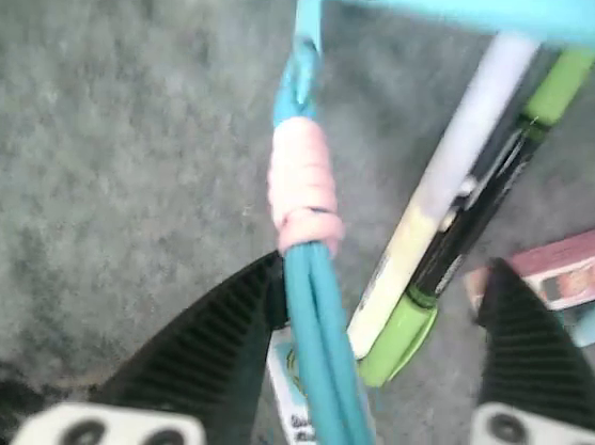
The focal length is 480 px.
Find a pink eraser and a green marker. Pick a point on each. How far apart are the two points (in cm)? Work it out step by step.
Pink eraser: pixel (584, 268), depth ≈ 15.8 cm
Green marker: pixel (406, 330), depth ≈ 17.5 cm
Offset across the image ≈ 6.1 cm
Depth offset = 17.5 − 15.8 = 1.7 cm
Straight-line distance = √(offset across the image² + depth offset²) = √(6.1² + 1.7²) = 6.3 cm
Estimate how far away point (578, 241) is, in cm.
16.7
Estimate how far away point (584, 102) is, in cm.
14.9
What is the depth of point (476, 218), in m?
0.16
